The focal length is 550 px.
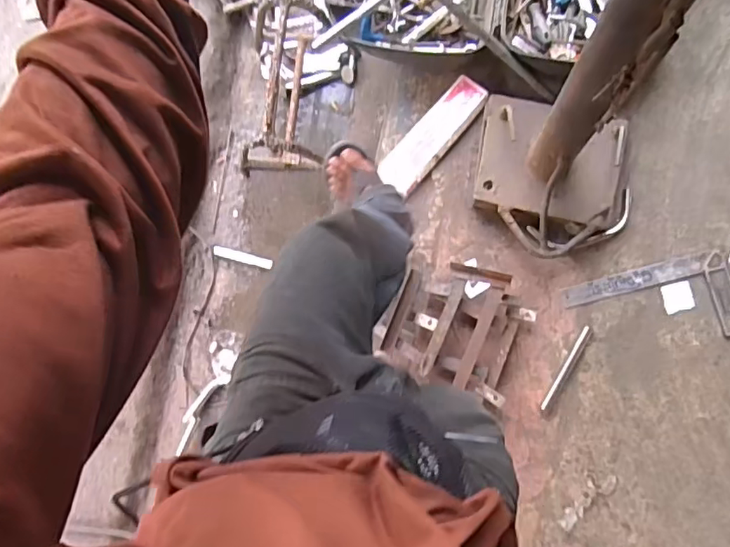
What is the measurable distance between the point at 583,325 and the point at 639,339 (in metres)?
0.123

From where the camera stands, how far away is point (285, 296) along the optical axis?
0.640 metres

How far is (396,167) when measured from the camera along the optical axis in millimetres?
1292

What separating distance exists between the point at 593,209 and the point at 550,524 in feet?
2.288

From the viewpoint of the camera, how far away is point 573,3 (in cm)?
126.8

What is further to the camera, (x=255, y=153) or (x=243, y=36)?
(x=243, y=36)

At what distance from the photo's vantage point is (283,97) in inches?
58.43

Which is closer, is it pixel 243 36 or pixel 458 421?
pixel 458 421

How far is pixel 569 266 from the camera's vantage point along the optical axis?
1.249m

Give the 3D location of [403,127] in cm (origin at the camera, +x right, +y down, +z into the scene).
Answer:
(9.5, -35.5, 133.8)

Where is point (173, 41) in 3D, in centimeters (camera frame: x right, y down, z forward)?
(-11.0, -13.3, 31.6)

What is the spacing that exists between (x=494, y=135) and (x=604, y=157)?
9.29 inches

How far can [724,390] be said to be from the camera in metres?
1.194

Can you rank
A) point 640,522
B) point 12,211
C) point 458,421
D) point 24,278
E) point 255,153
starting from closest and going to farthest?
point 24,278 → point 12,211 → point 458,421 → point 640,522 → point 255,153

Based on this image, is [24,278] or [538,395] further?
[538,395]

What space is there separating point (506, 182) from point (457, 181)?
0.120m

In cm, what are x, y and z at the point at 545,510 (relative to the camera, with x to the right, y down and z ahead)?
(40.0, 52.6, 121.4)

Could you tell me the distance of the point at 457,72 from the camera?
1.314m

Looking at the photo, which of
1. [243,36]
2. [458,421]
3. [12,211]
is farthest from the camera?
[243,36]

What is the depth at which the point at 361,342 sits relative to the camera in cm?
68.5

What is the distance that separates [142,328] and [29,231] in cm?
7.1

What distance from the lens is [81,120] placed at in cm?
27.1

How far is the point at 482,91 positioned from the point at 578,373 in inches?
26.46
